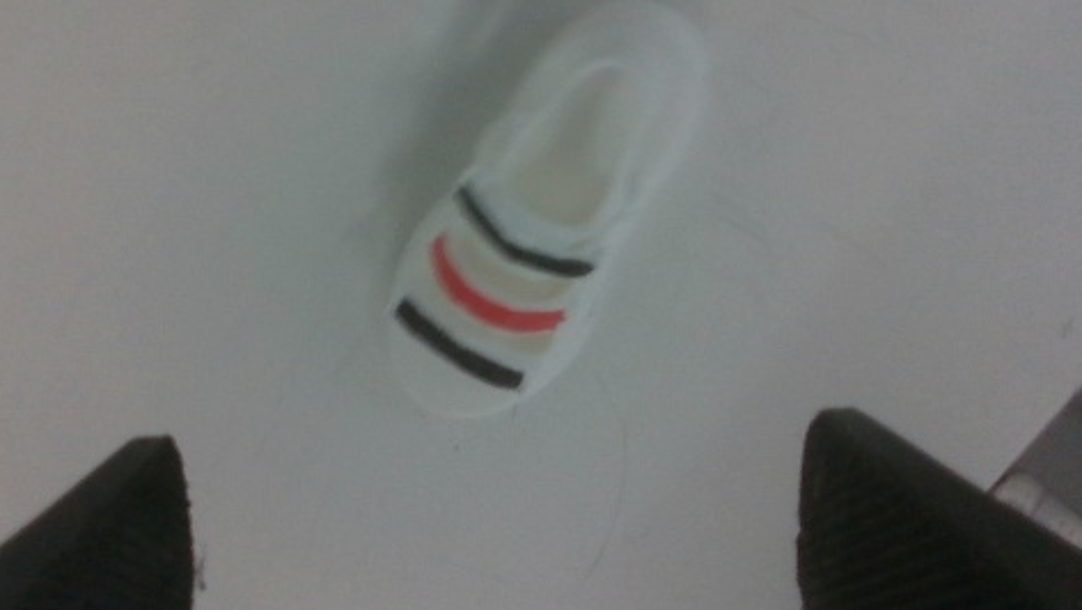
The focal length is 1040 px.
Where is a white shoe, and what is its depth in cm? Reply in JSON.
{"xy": [535, 221], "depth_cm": 26.0}
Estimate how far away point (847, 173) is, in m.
0.277
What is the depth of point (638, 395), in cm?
30.3
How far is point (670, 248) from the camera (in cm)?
29.3
